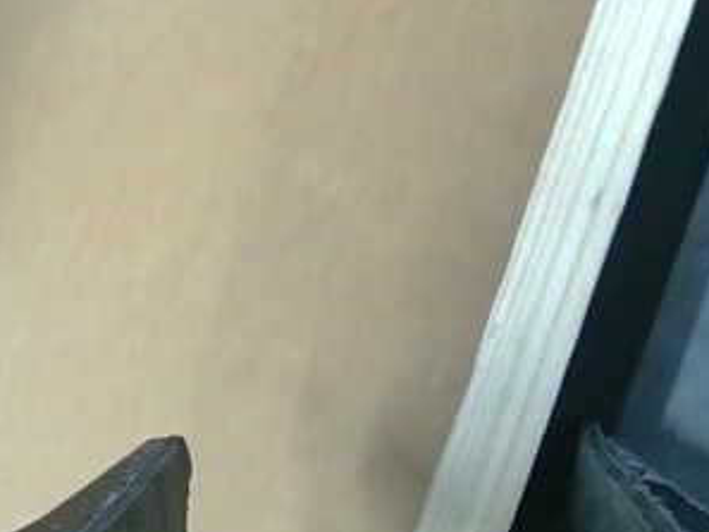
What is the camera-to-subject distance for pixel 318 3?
20.6 cm

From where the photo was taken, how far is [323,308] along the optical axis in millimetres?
191

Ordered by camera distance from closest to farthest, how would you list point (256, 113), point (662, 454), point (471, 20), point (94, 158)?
1. point (662, 454)
2. point (471, 20)
3. point (256, 113)
4. point (94, 158)

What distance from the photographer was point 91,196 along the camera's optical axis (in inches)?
9.55

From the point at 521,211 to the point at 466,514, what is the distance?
0.160 feet

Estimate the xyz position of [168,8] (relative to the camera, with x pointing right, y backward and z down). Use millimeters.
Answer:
(-41, -236, -57)

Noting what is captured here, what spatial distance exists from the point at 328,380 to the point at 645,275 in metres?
0.06

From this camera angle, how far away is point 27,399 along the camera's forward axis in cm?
24.5

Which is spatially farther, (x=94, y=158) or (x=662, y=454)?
(x=94, y=158)

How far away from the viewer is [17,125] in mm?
268

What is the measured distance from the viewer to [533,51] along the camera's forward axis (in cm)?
17.1

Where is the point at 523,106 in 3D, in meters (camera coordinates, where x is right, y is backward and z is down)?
(0.028, -0.170, -0.026)

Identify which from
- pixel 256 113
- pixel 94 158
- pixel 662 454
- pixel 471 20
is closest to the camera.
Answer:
pixel 662 454

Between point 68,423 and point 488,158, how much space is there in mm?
118

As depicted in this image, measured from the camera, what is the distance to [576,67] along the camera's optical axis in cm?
16.0

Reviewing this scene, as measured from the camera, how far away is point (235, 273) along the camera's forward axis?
0.680ft

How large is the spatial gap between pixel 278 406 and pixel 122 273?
0.187 ft

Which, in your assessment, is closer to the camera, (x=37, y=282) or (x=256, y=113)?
(x=256, y=113)

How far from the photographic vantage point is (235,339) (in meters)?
0.20

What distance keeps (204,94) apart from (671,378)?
11.9 centimetres

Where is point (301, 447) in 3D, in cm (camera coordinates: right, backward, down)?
(-0.9, -18.8, 3.3)

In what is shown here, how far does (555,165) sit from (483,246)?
1.9 cm

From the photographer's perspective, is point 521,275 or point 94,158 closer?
point 521,275
